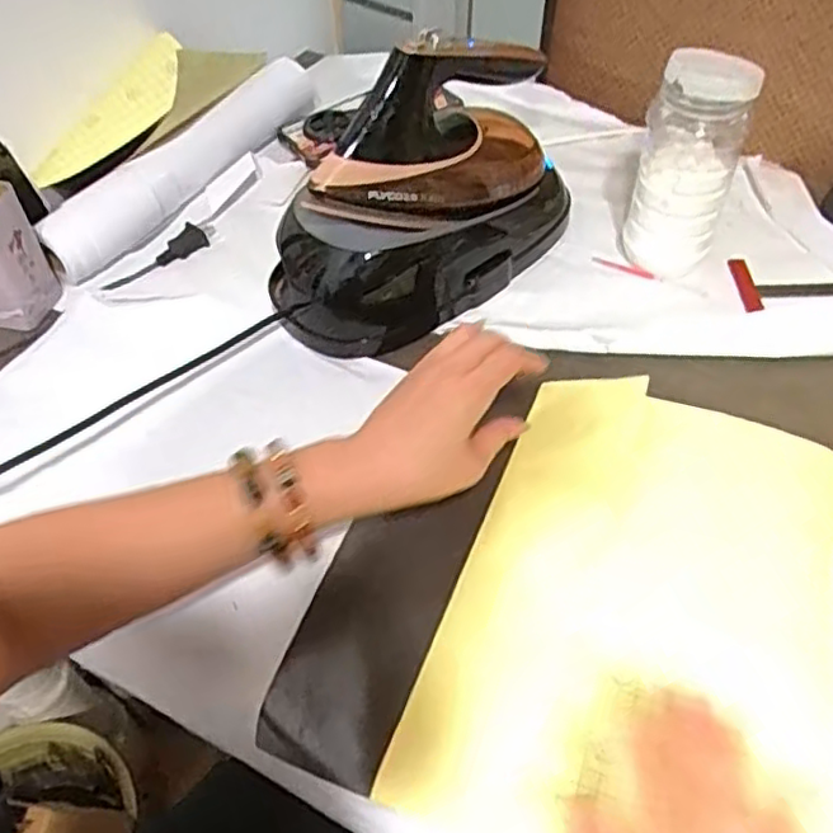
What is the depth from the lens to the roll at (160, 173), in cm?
79.8
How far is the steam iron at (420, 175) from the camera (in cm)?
64.3
